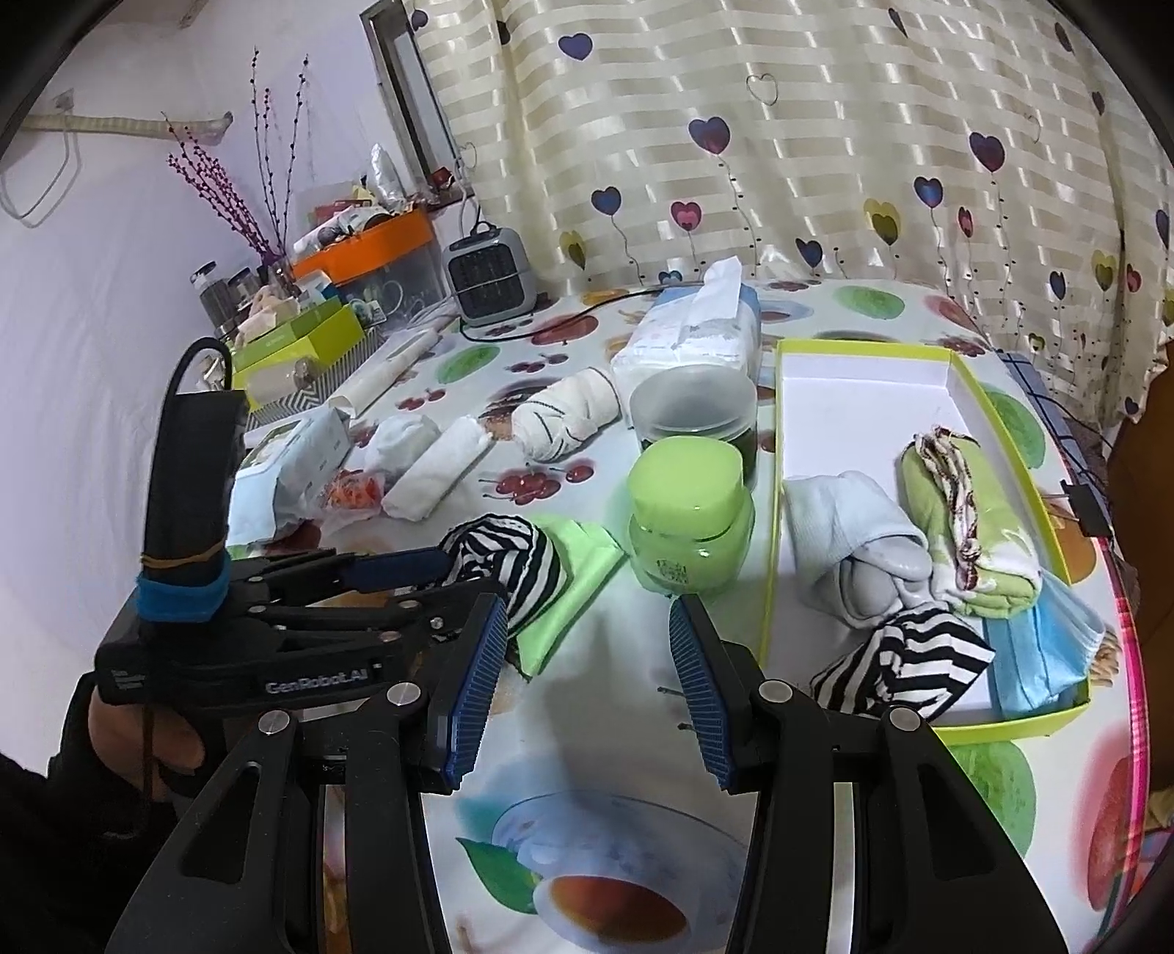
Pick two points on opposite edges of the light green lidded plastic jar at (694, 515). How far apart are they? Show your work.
True span ≈ 5.7 cm
Opposite edges: (629, 515), (755, 515)
Span in pixels = 755 - 629 = 126 px
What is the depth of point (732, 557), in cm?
18.7
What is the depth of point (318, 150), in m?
0.664
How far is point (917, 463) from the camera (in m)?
0.185
